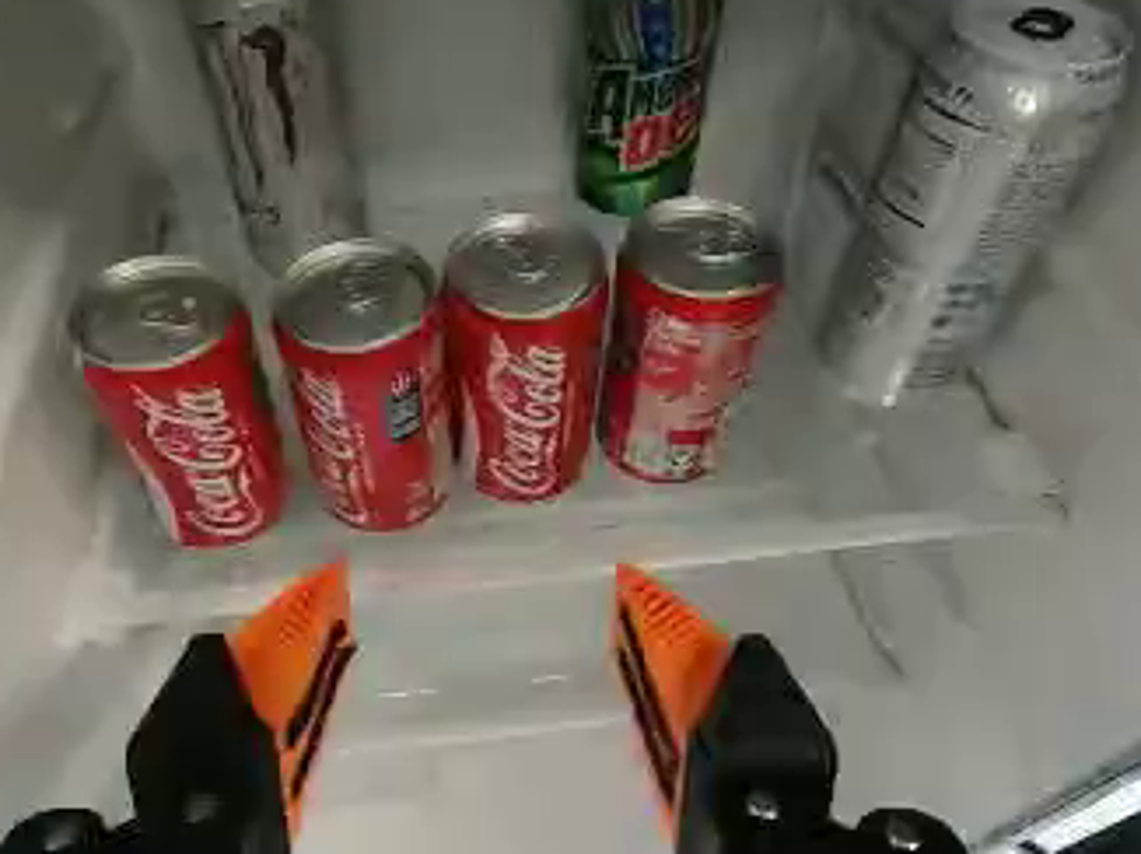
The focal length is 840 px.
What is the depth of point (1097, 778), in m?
0.343
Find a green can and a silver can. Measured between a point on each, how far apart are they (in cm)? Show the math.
Green can: at (649, 82), depth ~ 39.7 cm
Silver can: at (274, 110), depth ~ 36.0 cm
Offset in the image plane ~ 17.1 cm
Depth offset = 39.7 - 36.0 = 3.7 cm
Total distance = sqrt(offset in the image plane**2 + depth offset**2) = sqrt(17.1**2 + 3.7**2) = 17.5 cm
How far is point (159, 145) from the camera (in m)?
0.442
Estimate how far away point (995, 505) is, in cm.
34.0
